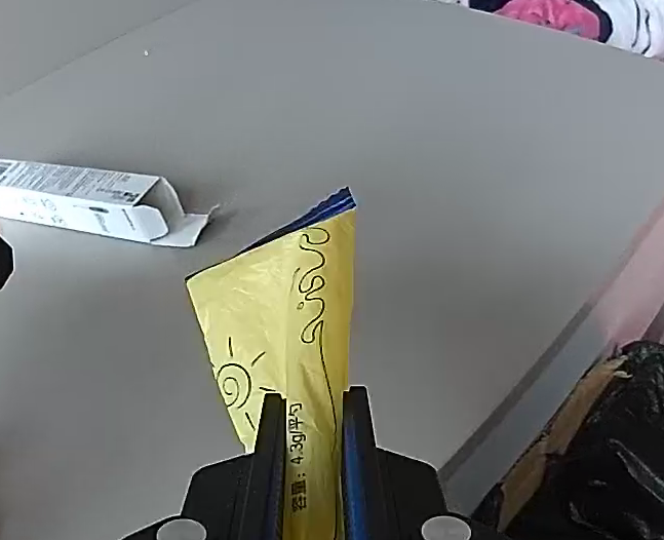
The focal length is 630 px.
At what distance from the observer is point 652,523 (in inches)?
14.62

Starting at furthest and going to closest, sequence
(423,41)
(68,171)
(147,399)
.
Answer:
(423,41)
(68,171)
(147,399)

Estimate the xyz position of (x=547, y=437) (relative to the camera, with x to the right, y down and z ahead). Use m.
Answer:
(0.111, 0.087, 0.305)

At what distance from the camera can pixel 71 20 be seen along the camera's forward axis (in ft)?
1.689

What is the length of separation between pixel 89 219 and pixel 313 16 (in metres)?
0.296

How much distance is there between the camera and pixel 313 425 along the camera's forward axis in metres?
0.116

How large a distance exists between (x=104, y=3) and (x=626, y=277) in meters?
0.502

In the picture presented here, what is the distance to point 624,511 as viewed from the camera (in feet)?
1.260

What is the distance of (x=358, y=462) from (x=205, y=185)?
0.893 feet

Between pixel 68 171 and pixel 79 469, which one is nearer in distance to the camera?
pixel 79 469

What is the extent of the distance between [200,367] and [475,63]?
0.927 feet

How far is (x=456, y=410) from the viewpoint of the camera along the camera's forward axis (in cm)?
22.2

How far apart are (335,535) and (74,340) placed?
207mm

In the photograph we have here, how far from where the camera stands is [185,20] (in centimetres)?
56.0

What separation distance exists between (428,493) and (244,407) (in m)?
0.054

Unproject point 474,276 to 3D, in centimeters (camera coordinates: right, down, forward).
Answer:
(6.2, 0.3, 26.8)

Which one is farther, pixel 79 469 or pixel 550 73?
pixel 550 73

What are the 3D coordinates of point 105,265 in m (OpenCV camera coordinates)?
(-0.116, -0.002, 0.308)

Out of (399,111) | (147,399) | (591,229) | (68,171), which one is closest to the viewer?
(147,399)

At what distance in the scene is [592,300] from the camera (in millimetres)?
257

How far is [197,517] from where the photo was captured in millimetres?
85

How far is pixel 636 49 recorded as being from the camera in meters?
0.706

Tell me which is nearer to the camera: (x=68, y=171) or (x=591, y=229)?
(x=591, y=229)
